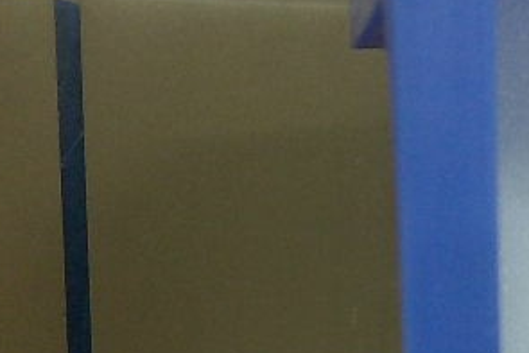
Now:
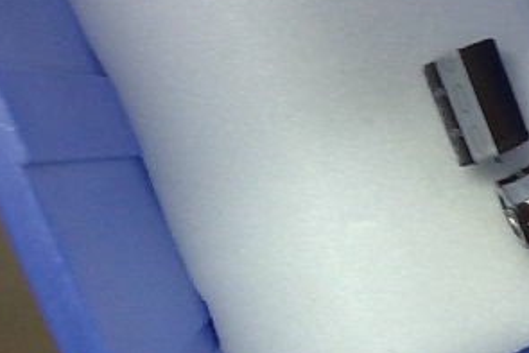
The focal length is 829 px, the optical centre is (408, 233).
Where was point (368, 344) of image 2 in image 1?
out of view
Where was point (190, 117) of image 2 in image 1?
out of view
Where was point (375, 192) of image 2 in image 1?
out of view
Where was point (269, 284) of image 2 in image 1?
out of view
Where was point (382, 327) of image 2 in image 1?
out of view
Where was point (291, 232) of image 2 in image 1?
out of view
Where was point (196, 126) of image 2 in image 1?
out of view
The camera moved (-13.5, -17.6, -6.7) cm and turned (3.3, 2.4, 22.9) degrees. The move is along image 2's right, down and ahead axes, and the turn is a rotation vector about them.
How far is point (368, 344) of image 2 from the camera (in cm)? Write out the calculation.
Same point in image 1: out of view, so can't triangulate
Depth by eye ≈ 34.5 cm
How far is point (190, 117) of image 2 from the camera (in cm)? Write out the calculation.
Same point in image 1: out of view, so can't triangulate
Depth by eye ≈ 32.9 cm
